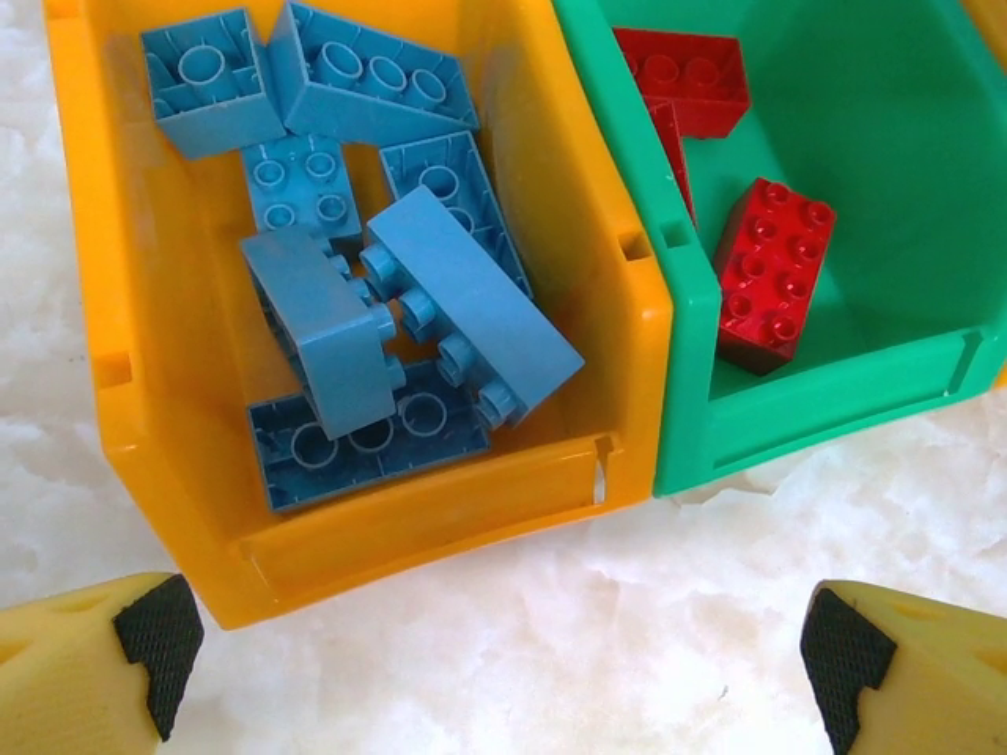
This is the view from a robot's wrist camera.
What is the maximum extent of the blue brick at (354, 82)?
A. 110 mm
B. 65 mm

B

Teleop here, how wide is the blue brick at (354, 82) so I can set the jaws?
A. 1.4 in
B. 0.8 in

A

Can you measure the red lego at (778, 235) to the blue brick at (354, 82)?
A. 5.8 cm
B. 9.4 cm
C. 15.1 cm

C

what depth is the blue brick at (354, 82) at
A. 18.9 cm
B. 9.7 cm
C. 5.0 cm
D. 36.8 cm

A

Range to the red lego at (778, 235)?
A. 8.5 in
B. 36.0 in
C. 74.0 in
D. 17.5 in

A

